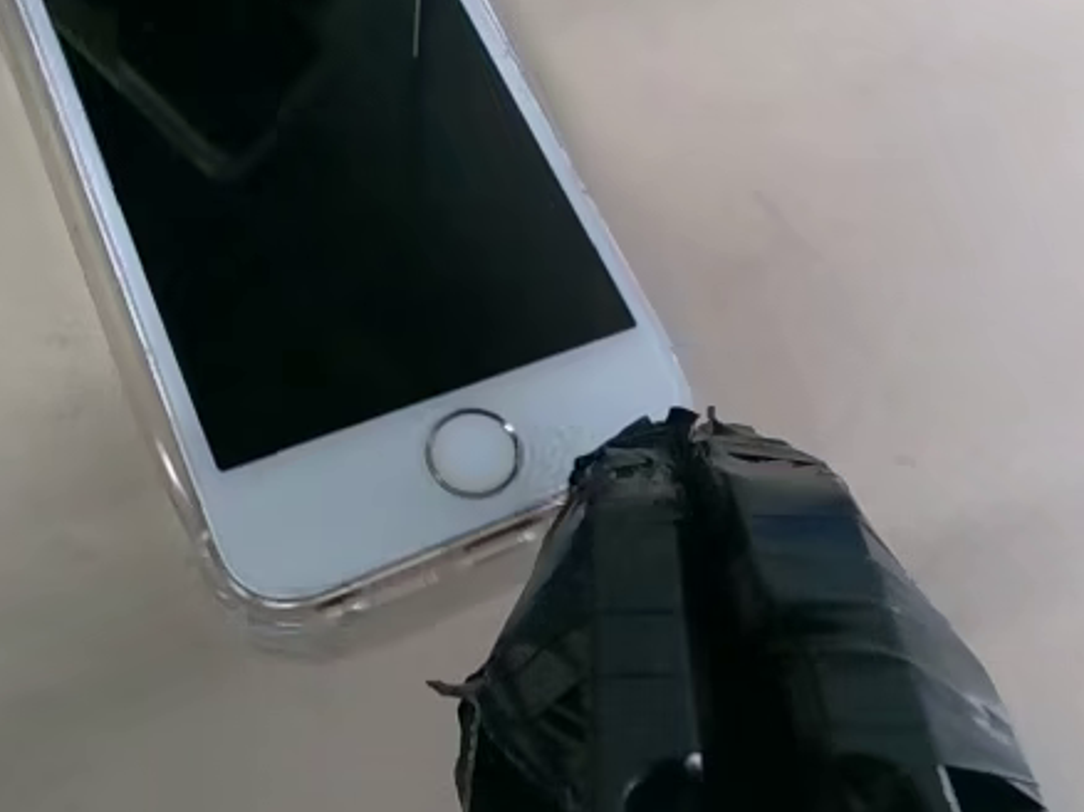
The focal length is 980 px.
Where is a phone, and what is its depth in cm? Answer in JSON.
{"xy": [449, 350], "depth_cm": 11.9}
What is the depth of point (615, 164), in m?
0.140
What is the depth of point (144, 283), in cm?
11.3
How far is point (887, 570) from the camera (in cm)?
7.0
